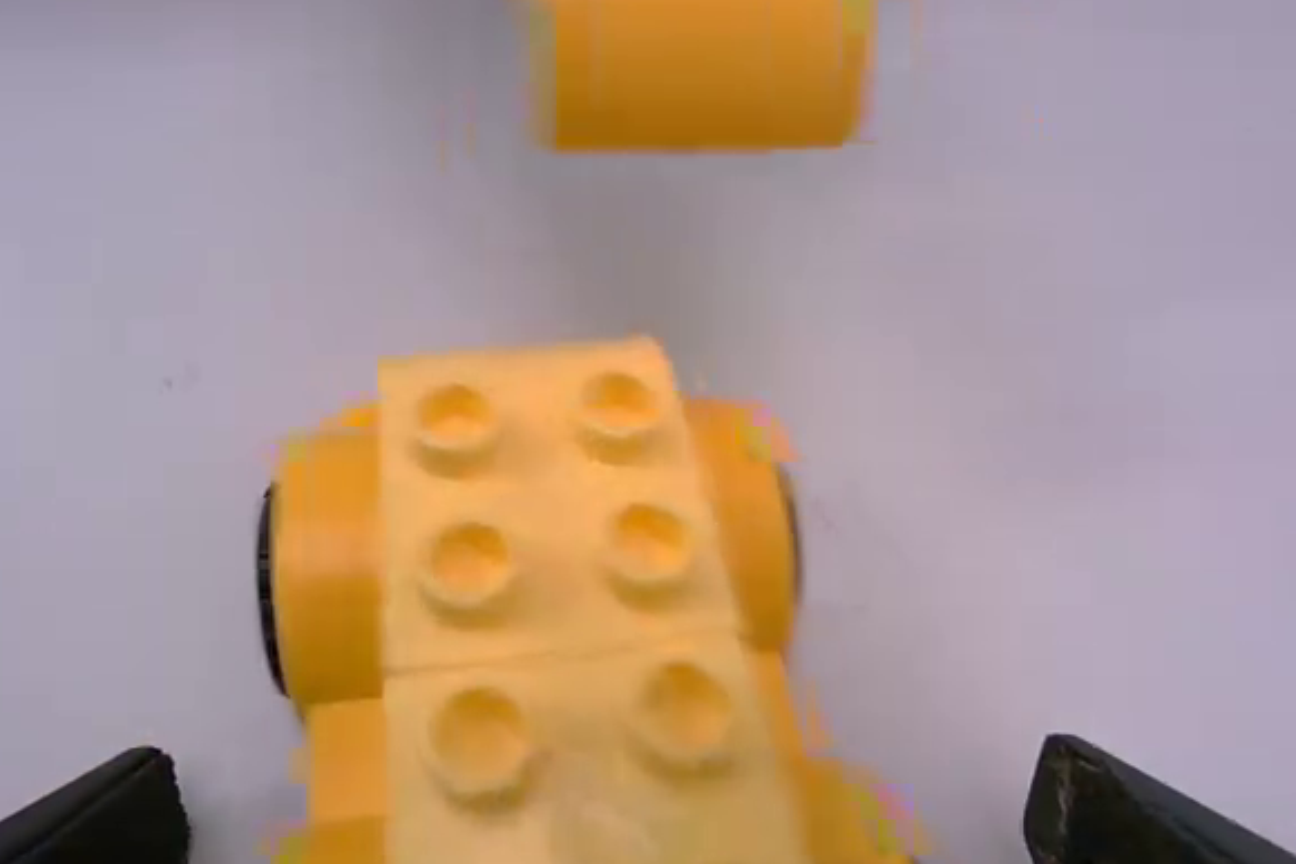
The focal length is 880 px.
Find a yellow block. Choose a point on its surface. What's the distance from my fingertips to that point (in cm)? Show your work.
Where the fingertips would meet: pixel (601, 793), depth ≈ 9.5 cm
Yellow block: pixel (678, 36), depth ≈ 8.5 cm
Ahead = object depth − fingertip depth = 8.5 − 9.5 = -1.0 cm
Right of the fingertips ≈ 0.7 cm
Down from the fingertips ≈ -7.7 cm
Straight-line distance = √(ahead² + right² + down²) = √((-1.0)² + 0.7² + (-7.7)²) = 7.8 cm
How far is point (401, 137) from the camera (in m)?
0.188
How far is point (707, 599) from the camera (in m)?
0.081
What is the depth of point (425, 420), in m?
0.090
